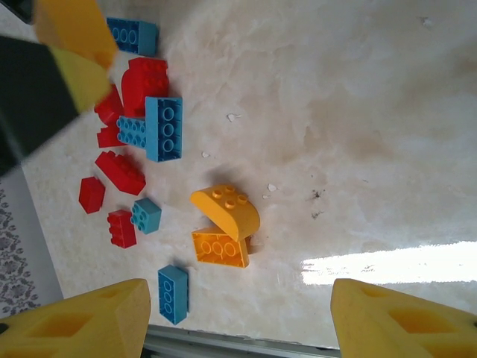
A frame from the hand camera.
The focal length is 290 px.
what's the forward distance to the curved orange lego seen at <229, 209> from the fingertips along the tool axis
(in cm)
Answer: Approximately 15 cm.
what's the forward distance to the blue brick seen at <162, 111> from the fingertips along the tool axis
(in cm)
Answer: Approximately 22 cm.
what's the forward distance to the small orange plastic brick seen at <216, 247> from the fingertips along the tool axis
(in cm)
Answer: Approximately 16 cm.
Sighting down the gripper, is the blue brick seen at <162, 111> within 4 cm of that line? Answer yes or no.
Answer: No.
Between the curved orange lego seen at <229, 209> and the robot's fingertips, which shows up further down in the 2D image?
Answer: The robot's fingertips.
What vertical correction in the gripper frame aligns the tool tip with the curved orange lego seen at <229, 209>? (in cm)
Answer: 6 cm down.
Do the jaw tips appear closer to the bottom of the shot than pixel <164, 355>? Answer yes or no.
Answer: No.
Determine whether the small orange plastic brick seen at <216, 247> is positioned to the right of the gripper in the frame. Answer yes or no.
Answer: No.
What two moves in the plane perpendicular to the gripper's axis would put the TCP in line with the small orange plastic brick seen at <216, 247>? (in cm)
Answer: 2 cm left / 11 cm down.
